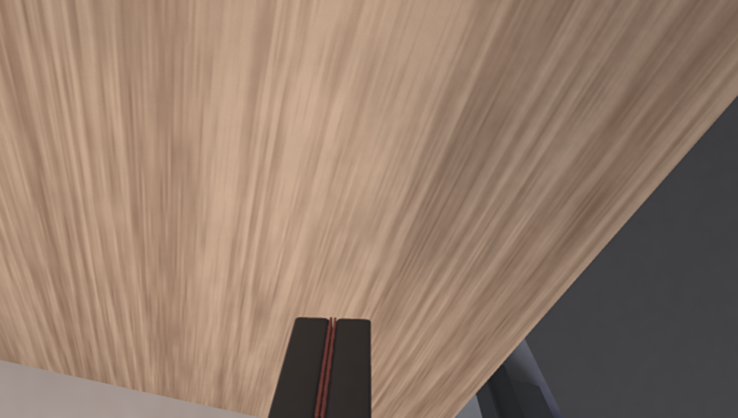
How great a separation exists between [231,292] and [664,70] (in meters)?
0.354

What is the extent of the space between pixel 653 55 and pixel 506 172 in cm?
9.9

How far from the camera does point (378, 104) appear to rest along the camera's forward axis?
0.616ft

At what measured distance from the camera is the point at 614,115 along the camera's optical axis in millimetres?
185

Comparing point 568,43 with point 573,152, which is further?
point 573,152

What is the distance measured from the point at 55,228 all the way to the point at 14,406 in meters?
0.230

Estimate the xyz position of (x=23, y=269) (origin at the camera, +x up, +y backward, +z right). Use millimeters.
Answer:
(-56, -269, -318)

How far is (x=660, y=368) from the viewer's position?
42.0 centimetres

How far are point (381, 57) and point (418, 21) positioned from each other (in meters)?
0.027

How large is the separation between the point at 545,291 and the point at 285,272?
227 mm

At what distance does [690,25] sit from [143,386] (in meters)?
0.575

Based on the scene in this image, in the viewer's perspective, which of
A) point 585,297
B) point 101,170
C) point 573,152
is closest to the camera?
point 573,152

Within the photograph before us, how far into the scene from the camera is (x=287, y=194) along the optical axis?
8.69 inches

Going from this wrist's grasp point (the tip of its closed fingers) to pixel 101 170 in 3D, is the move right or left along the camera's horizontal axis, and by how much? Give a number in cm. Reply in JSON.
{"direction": "left", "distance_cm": 18.6}

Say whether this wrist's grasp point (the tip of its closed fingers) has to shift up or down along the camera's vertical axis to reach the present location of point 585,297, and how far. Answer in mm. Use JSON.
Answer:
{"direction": "down", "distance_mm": 122}

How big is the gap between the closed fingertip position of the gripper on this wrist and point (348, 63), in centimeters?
15.3

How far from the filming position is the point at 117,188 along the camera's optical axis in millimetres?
225

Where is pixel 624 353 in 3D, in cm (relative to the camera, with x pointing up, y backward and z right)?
(-23.3, -47.1, 41.1)

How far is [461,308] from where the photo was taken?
26.7 cm

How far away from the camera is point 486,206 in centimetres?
21.8

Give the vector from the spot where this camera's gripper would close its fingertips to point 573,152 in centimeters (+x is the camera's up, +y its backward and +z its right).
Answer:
(8.7, -8.4, 15.1)

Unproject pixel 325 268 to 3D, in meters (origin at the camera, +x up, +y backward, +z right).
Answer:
(-0.051, -0.253, -0.038)

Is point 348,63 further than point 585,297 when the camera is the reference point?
No

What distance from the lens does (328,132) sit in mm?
198

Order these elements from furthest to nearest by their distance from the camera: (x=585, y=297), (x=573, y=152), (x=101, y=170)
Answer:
1. (x=585, y=297)
2. (x=101, y=170)
3. (x=573, y=152)

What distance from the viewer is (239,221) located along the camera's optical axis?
0.234m
